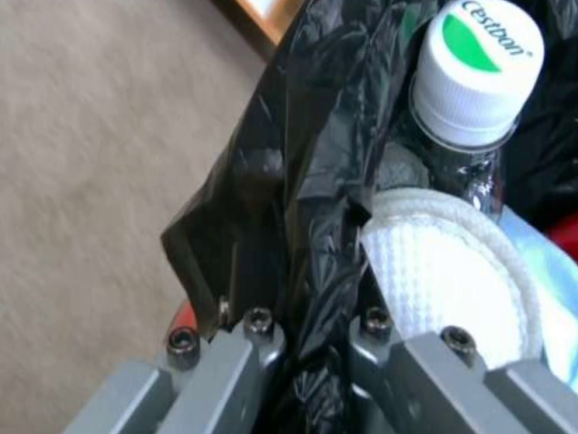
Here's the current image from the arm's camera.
Which is closest to the camera between the spot at 437,271 and the spot at 204,82? -> The spot at 437,271.
Where along the depth axis is the spot at 233,208, counting from the camera? -> 11.4 centimeters.
Tell me how far into the scene the spot at 58,0 sits, measured from the camera. -> 75.2 centimeters.
Give me the depth of the spot at 571,29. -> 14.1 centimeters.
How far apart are the spot at 204,82 and the spot at 462,172 in real space, point to point? -> 88.3 centimeters.
Could you tell me how far apart the spot at 437,271 and the spot at 233,208 really are? -> 6.6 centimeters.
is the camera less than 20 centimeters away from the spot at 462,172 -> Yep.
